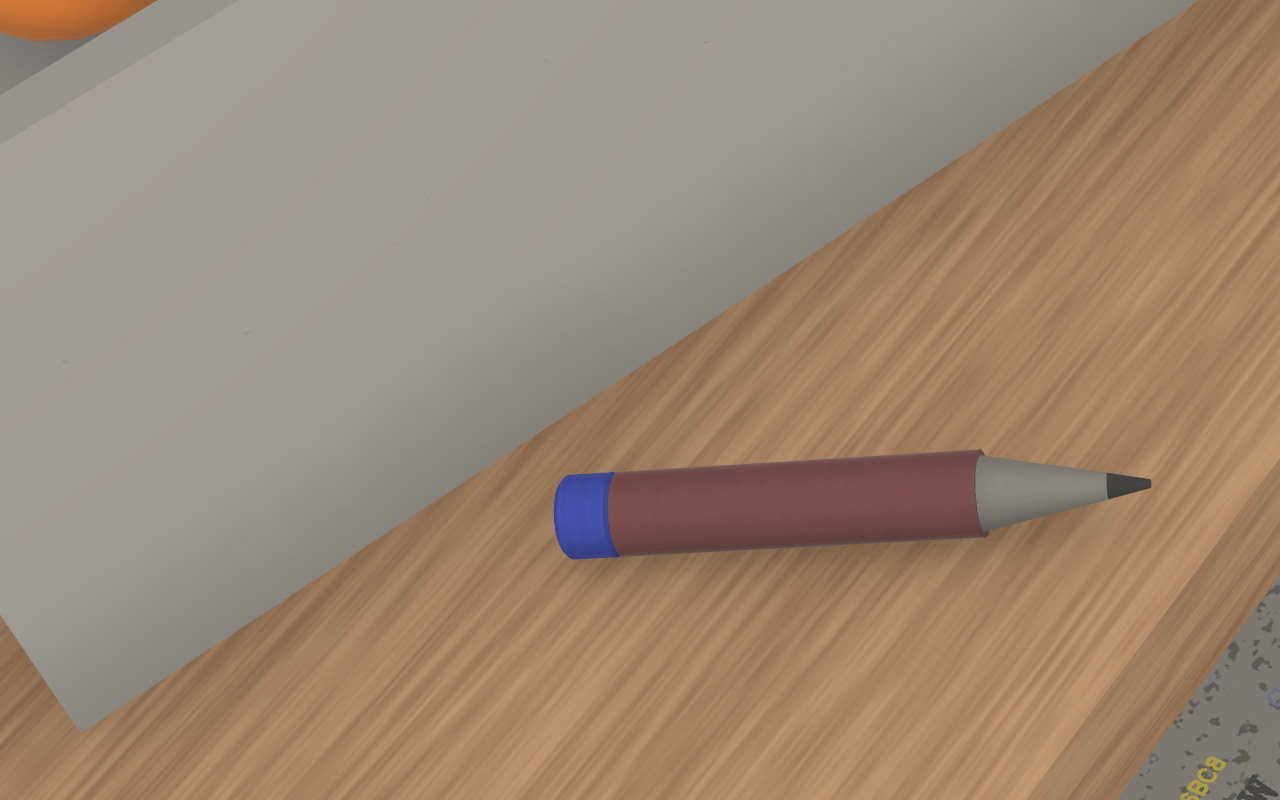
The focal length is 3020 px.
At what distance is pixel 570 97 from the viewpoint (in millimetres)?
532

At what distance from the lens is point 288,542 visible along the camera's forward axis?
21.82 inches

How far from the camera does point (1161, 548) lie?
1.686 ft

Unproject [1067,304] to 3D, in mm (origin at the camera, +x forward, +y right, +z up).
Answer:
(558, 79, 18)

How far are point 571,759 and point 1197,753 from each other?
3.738ft

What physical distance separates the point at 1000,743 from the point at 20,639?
0.173 metres

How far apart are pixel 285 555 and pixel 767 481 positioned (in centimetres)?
9.3

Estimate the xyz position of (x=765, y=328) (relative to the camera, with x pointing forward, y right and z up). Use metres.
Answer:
(0.575, 0.024, 0.014)

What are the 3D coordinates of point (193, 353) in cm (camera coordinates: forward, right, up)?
(51.9, -7.7, 0.8)

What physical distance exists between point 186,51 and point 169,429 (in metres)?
0.074

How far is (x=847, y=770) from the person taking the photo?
1.642 feet

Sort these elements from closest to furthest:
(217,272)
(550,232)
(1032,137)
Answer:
1. (217,272)
2. (550,232)
3. (1032,137)

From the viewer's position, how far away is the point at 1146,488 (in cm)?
51.4

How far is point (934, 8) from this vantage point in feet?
1.861

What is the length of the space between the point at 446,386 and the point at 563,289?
0.028 meters

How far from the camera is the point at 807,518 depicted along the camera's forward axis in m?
0.525

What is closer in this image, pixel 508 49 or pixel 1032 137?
pixel 508 49

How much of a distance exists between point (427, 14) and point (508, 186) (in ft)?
0.137

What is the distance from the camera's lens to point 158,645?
551 millimetres

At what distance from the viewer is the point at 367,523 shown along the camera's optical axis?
562mm

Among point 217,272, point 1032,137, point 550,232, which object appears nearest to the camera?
point 217,272

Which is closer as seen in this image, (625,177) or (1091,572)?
(1091,572)

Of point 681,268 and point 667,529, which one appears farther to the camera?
point 681,268
